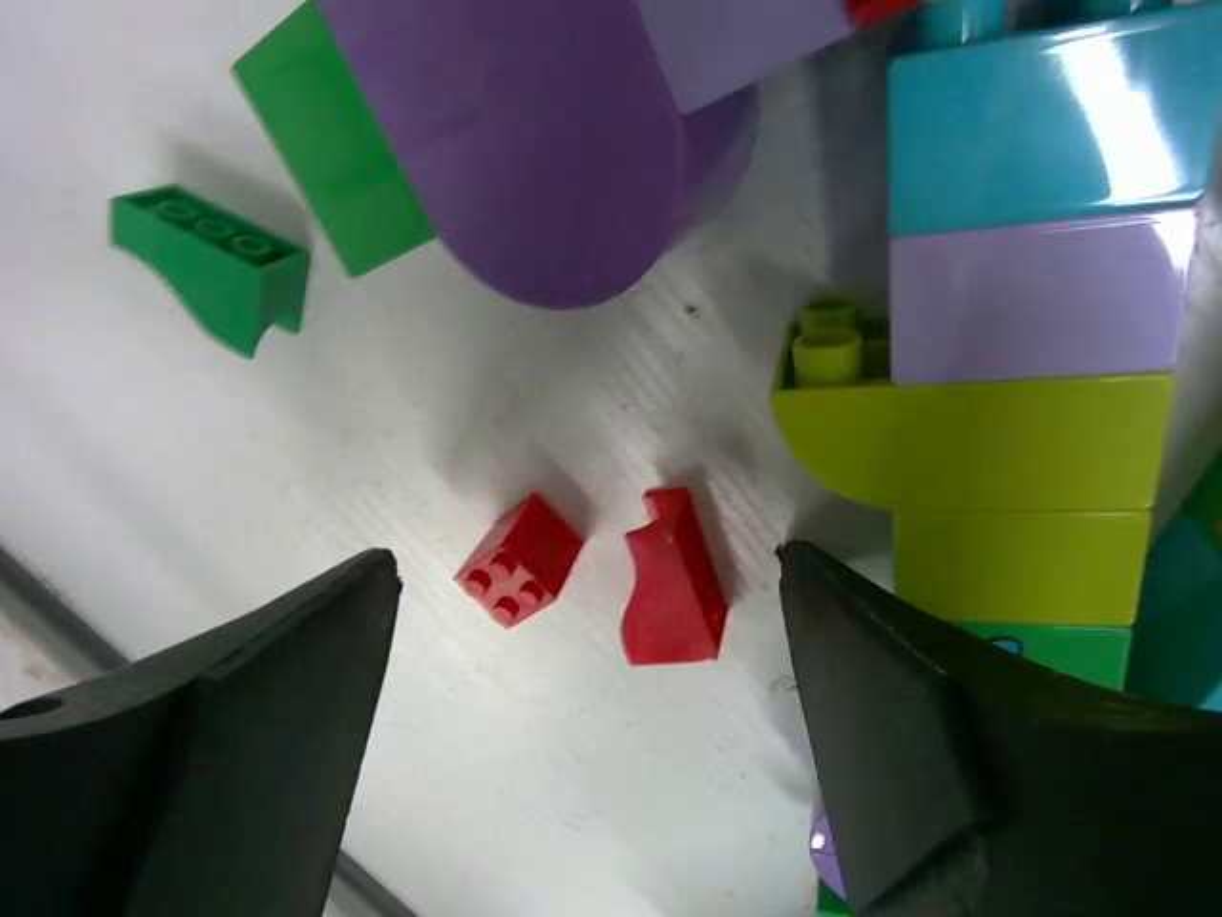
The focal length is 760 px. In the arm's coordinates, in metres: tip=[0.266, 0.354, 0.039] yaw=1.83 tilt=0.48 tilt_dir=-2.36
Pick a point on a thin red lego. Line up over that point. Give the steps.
Thin red lego: at (676, 606)
Going straight down, the gripper lands at: (604, 530)
Error right in the picture ≈ 0.018 m
Error up in the picture ≈ -0.008 m
Picture right, in the arm's axes = (cos(yaw), sin(yaw)) = (cos(1.83), sin(1.83)) = (-0.256, 0.967)
Picture up, in the arm's axes = (-sin(yaw), cos(yaw)) = (-0.967, -0.256)
Move = error right × picture right + error up × picture up = 0.018 × (-0.256, 0.967) + (-0.008) × (-0.967, -0.256) = (0.003, 0.019) m
Goal = tip + move = (0.266, 0.354) + (0.003, 0.019) = (0.269, 0.373) m
Distance to move = √(0.003² + 0.019²) = 0.019 m
Lined up to begin with (within 0.02 m)? 0.019 < 0.02, so yes
